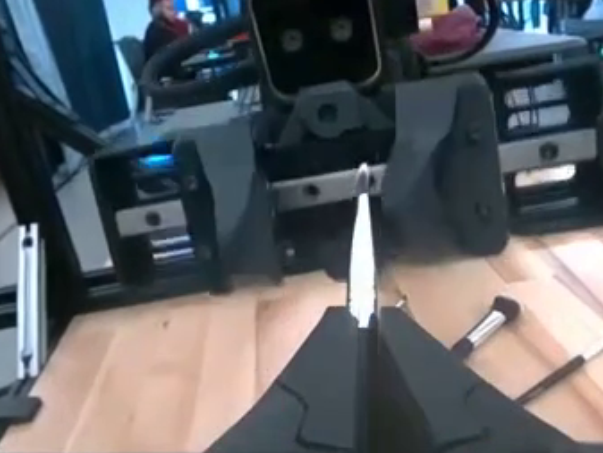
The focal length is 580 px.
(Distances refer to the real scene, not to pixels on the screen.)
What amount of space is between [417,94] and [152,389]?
363 millimetres

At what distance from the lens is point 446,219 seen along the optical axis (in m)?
0.178

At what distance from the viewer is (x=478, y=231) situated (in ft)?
0.602

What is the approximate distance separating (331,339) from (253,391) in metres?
0.363

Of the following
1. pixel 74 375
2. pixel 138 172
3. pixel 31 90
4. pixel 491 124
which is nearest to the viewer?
pixel 491 124

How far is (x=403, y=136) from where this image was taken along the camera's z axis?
6.78 inches

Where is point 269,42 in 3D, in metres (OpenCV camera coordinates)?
(-0.012, -0.066, 0.210)

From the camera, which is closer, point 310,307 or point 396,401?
point 396,401

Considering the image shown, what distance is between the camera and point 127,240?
0.230 m

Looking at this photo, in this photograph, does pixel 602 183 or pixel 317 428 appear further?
pixel 602 183

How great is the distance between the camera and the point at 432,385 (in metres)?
0.074

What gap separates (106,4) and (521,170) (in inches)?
191.27

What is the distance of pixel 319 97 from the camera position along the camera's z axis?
207 millimetres

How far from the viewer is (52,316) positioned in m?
0.581

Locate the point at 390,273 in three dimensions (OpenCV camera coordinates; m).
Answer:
(0.089, 0.046, 0.575)

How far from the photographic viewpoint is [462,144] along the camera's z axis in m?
0.179

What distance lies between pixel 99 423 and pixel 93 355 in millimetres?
105

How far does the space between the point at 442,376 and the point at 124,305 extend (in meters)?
0.571

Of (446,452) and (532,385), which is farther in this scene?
(532,385)

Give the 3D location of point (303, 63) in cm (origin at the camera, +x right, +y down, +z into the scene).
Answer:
(0.1, -5.9, 21.3)

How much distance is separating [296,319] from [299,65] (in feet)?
1.122

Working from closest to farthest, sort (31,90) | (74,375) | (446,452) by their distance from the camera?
1. (446,452)
2. (74,375)
3. (31,90)

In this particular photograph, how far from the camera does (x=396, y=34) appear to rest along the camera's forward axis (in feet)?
0.702
